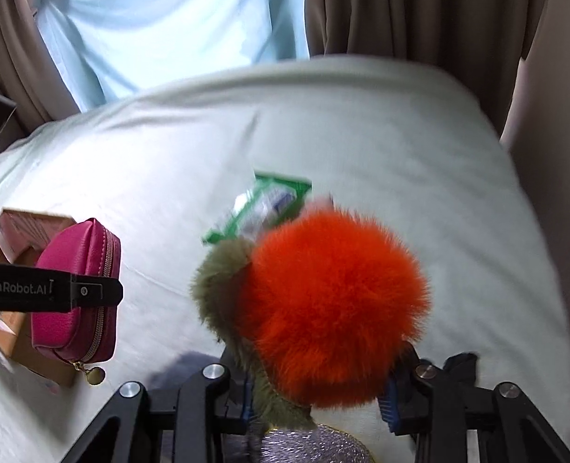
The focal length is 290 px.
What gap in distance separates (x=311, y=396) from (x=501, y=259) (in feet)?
0.87

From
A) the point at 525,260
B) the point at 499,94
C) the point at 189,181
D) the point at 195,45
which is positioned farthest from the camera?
the point at 195,45

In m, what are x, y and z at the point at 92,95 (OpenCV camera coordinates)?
(-0.933, -0.648, 1.023)

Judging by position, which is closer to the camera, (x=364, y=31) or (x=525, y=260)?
(x=525, y=260)

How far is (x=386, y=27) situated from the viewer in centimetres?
51.2

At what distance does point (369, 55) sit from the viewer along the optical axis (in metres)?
0.56

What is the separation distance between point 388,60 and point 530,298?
0.52 m

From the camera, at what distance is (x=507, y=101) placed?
19.22 inches

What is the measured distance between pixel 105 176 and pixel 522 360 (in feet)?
2.19

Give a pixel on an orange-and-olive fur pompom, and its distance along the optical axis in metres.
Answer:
(335, 304), 0.067 metres

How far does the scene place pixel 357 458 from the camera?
0.14 metres

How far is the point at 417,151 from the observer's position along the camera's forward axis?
1.149 ft

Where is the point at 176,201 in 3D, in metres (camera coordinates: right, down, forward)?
(-0.149, -0.042, 0.374)

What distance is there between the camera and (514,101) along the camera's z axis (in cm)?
48.1

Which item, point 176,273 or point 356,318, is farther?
point 176,273

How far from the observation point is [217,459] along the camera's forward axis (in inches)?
1.83

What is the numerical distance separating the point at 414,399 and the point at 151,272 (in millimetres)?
308

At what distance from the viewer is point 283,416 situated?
7.0 cm
